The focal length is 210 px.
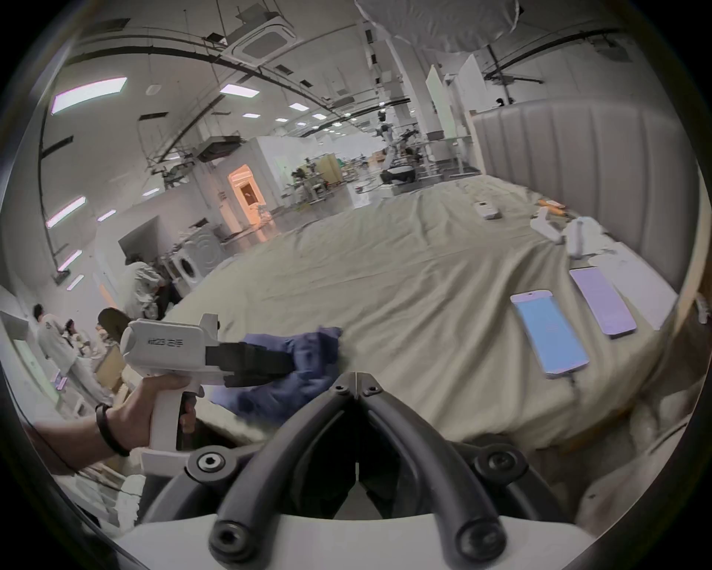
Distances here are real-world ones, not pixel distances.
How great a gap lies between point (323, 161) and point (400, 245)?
750.7 cm

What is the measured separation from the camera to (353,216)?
0.972m

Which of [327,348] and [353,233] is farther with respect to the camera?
[353,233]

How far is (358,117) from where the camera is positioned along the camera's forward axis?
5.973 m

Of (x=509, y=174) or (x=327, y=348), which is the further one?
(x=509, y=174)

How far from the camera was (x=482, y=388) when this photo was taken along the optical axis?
20.2cm

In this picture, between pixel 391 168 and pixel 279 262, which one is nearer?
pixel 279 262

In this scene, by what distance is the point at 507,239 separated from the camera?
410 mm

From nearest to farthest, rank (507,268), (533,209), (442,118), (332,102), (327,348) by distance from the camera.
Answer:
1. (327,348)
2. (507,268)
3. (533,209)
4. (442,118)
5. (332,102)

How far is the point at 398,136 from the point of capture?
3.272 metres

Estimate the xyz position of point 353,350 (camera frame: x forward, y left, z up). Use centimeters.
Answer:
(32.7, 0.4, -10.4)

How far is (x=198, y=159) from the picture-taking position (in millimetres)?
5469

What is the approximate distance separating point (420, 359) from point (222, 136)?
830.0 cm

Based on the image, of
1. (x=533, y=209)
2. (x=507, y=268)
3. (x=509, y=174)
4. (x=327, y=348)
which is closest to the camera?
(x=327, y=348)

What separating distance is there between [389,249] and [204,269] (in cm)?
287.5

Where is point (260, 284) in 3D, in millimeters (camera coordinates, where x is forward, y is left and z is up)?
(703, 344, 4)

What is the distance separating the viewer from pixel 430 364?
259 mm

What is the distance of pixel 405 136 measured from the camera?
3.234 m

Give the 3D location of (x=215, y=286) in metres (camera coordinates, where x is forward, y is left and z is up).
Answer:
(0.943, 0.738, -0.008)

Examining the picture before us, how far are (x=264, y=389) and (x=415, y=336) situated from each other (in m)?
0.232

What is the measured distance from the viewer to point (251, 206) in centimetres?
699.8

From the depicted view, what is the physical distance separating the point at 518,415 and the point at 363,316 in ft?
0.967

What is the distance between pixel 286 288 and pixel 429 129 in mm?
6068
